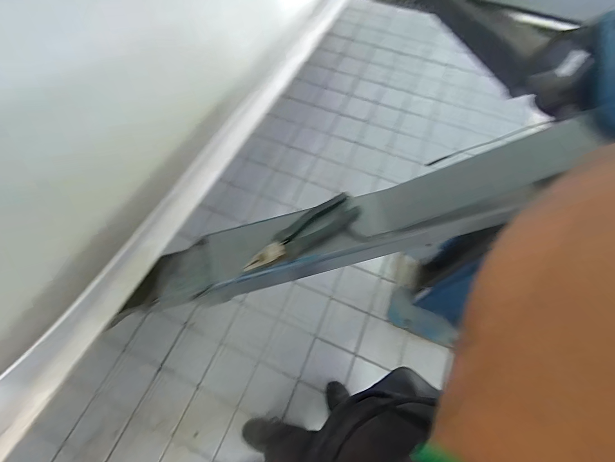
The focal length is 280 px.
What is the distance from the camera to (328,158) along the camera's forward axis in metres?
1.97

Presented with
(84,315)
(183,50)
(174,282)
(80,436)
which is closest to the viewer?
(84,315)

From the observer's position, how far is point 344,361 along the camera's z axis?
1471 millimetres

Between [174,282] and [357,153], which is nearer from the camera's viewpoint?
[174,282]

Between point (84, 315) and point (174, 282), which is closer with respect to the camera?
point (84, 315)

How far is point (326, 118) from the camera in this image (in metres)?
2.21

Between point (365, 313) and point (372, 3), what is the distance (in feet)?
7.11

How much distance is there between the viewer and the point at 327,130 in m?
2.24

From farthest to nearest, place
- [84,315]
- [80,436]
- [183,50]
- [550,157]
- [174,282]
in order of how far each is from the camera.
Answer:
[183,50], [80,436], [550,157], [174,282], [84,315]

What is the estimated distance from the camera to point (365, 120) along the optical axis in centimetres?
221.8

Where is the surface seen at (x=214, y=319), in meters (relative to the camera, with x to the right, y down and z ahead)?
(-0.498, 0.471, 1.517)

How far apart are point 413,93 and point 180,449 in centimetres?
263.4

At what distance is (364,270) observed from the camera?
167.3cm

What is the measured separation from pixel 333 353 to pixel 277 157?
1296 millimetres

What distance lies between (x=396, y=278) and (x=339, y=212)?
1.25 m

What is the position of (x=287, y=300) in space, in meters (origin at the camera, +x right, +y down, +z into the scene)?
(-0.110, 0.379, 1.552)

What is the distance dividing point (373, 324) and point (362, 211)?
3.927 ft

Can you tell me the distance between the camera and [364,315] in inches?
60.58

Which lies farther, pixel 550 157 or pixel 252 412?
pixel 252 412

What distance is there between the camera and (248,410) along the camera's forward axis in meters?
1.42

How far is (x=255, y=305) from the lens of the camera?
1.55 m

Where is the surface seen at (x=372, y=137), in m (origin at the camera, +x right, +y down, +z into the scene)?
(0.500, -0.719, 2.182)

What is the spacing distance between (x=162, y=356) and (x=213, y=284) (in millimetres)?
1251
